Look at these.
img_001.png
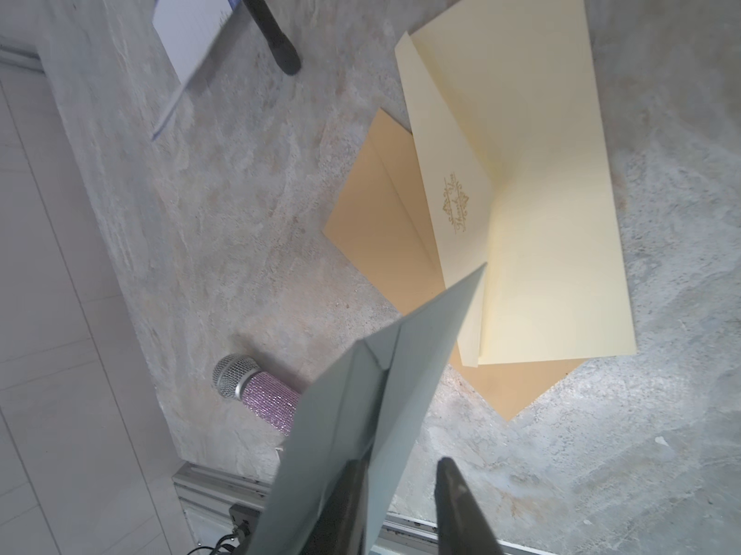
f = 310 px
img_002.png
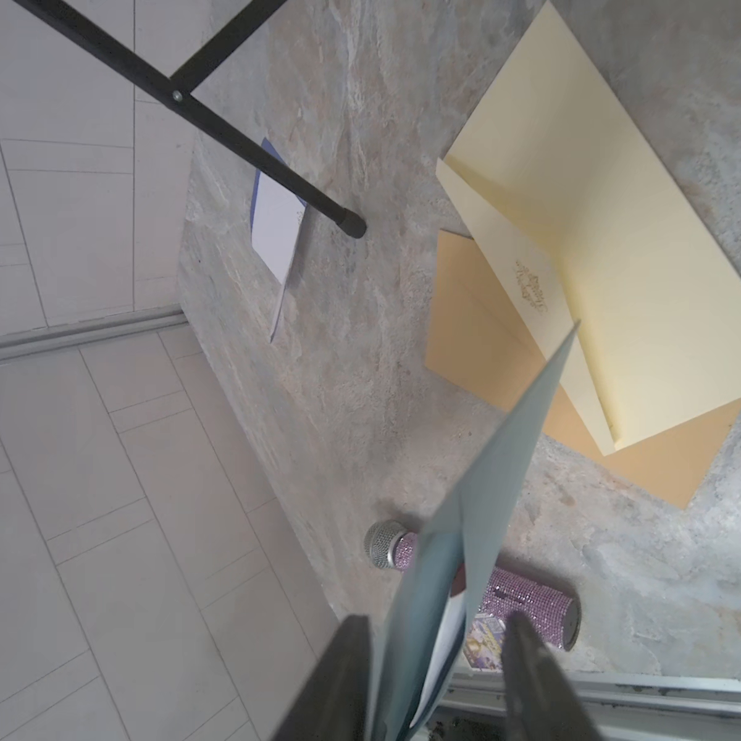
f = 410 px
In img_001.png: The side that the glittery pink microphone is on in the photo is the left.
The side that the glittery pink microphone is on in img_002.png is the right.
